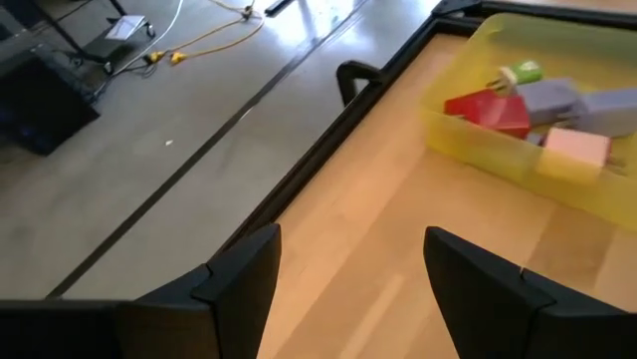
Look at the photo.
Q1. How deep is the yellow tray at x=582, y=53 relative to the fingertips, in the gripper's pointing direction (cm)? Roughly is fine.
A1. 31 centimetres

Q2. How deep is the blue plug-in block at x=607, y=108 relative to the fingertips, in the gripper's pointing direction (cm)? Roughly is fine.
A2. 22 centimetres

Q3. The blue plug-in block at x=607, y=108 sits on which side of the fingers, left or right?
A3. Right

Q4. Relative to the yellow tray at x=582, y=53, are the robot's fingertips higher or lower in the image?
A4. Lower

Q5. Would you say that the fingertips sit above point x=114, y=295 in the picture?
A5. Yes

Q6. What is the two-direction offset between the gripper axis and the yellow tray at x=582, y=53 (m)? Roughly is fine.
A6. Right by 0.30 metres and up by 0.07 metres

